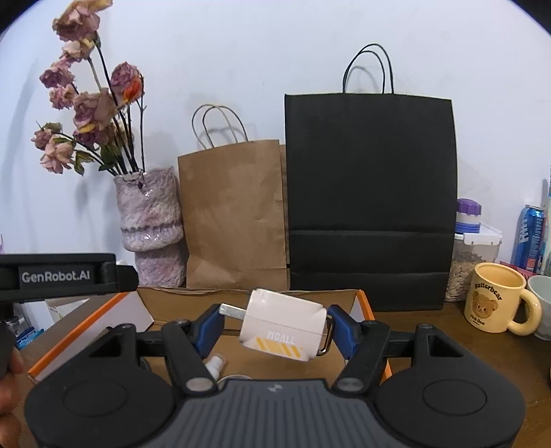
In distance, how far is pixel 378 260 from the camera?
1.156 ft

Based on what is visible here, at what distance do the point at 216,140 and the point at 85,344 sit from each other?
0.416 m

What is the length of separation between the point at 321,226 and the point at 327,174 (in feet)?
0.242

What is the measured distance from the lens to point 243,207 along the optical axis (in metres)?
0.421

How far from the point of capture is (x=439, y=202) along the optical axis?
0.306 m

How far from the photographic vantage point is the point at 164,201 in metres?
0.432

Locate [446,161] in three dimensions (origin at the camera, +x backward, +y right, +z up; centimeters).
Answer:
(-28.6, 23.8, 12.2)

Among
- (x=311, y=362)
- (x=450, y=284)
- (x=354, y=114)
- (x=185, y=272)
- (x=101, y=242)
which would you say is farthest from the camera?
(x=101, y=242)

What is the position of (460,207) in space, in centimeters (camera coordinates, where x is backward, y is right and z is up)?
(-31.7, 28.4, 6.3)

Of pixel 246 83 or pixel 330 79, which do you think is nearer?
pixel 330 79

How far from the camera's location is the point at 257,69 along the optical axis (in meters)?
0.397

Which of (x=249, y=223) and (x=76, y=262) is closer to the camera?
(x=76, y=262)

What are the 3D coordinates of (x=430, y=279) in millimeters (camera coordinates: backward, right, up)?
(-339, 235, -47)

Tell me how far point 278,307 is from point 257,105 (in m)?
0.422

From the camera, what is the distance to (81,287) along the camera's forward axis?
103 mm

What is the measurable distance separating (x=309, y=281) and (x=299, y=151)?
0.633 feet

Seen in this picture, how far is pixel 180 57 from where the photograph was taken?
1.344 feet

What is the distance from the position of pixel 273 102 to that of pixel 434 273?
401mm

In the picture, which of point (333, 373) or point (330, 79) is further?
point (330, 79)

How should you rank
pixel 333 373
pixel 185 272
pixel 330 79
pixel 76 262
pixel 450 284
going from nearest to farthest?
pixel 76 262 < pixel 333 373 < pixel 450 284 < pixel 330 79 < pixel 185 272

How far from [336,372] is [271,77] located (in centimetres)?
48.4

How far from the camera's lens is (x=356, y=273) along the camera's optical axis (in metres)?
0.365

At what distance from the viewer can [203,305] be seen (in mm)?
341
